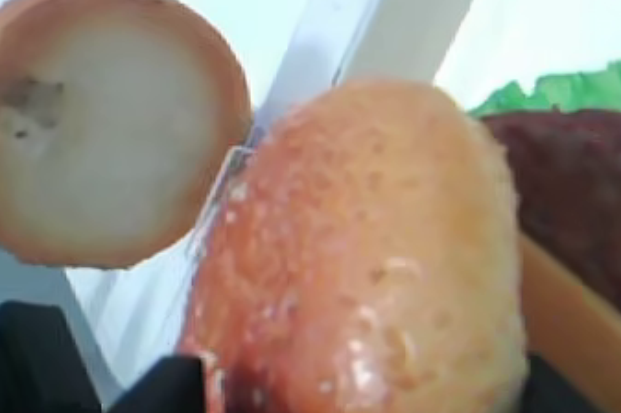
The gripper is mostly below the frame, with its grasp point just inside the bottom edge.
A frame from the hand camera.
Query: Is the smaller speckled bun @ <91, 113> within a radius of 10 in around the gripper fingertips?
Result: yes
